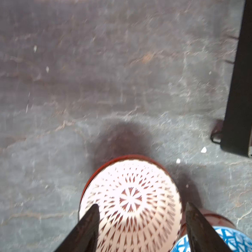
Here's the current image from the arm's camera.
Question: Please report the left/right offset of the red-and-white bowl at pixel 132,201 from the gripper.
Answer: 1.3 centimeters left, roughly.

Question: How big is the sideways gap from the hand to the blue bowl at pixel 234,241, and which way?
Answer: Maybe 10.9 centimeters right.

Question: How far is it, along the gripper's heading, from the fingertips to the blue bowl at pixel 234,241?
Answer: The blue bowl at pixel 234,241: 3.4 centimeters.

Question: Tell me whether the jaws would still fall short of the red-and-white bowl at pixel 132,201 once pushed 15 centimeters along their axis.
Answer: No

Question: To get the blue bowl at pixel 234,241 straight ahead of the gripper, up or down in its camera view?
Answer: Head down to aim at the blue bowl at pixel 234,241.

